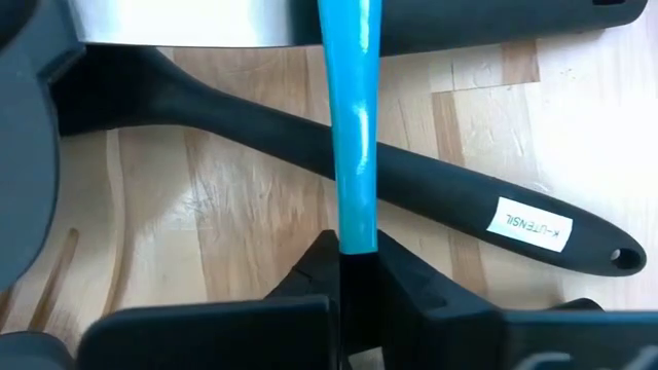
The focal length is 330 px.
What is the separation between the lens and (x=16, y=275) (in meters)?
0.085

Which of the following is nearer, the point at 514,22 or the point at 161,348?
the point at 161,348

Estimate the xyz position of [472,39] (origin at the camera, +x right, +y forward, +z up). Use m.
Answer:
(0.045, 0.106, 0.048)

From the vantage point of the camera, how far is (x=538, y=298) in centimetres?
12.5

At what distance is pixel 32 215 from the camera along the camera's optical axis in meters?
0.077

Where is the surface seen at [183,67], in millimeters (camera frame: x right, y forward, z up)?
(-51, 114, 42)

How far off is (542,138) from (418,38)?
6.4 cm

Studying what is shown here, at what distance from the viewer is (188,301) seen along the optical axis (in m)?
0.115

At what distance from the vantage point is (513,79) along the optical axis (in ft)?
0.406

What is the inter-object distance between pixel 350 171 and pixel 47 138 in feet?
0.219

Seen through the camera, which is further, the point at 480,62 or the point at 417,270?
the point at 480,62

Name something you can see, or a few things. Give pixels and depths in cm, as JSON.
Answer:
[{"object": "white label", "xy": [529, 225], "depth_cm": 10.7}, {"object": "teal handle", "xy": [350, 123], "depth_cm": 7.8}, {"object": "black handle", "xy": [411, 195], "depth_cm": 10.8}]

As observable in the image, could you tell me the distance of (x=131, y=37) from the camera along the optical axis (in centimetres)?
7.2

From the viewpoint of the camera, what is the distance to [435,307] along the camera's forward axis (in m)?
0.059

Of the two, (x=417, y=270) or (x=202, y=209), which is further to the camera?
(x=202, y=209)

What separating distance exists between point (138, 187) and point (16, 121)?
46mm

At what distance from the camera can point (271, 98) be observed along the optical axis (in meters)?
0.116

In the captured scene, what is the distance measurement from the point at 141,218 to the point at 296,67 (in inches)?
2.95
